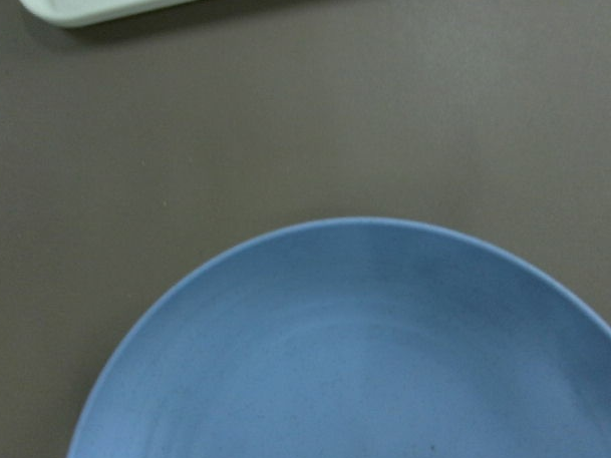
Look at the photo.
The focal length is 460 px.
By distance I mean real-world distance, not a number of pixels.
d(the point at (262, 165), the point at (421, 156)): 7.0 centimetres
line length the point at (348, 346) to the point at (567, 76): 14.8 centimetres
the point at (421, 156) depth (from camera): 19.9 centimetres
the point at (348, 346) observed depth: 18.9 centimetres
depth of the point at (531, 205): 19.1 centimetres
depth at the point at (494, 342): 18.1 centimetres
the point at (529, 251) camera distance: 18.8 centimetres
